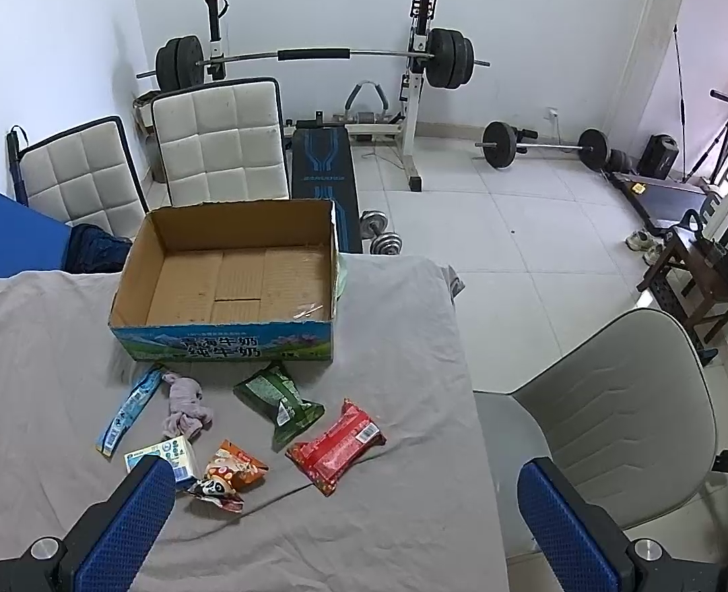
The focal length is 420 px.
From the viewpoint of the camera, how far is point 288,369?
603mm

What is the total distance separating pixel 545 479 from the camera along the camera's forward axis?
0.098 meters

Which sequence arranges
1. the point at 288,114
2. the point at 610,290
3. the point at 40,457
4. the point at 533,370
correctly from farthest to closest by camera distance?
the point at 288,114 → the point at 610,290 → the point at 533,370 → the point at 40,457

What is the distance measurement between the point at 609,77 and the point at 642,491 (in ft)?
8.818

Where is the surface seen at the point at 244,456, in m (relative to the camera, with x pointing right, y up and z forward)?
(-0.159, -0.211, 0.507)

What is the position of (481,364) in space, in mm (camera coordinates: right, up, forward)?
(432, -244, 1467)

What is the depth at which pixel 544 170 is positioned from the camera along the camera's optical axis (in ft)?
7.845

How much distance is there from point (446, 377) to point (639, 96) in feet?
9.200

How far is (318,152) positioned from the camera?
1.941 metres

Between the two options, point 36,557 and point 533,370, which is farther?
point 533,370

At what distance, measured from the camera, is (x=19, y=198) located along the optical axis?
2.977 ft

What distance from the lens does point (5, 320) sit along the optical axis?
0.606 m

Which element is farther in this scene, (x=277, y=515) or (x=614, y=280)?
(x=614, y=280)

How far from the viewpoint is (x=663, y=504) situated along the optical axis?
0.466m

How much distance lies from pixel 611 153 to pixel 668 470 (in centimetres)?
265.2

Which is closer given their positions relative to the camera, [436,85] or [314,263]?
[314,263]

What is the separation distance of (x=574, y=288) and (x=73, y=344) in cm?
188.7

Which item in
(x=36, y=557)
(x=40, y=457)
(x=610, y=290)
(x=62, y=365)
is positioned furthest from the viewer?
(x=610, y=290)

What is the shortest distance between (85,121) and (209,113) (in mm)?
735

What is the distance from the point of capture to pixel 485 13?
1.866 metres

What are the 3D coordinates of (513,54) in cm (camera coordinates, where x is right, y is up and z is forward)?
(89.3, 146.2, 206.0)

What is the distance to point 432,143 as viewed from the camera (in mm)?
2453

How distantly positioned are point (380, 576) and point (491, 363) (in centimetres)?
114.2
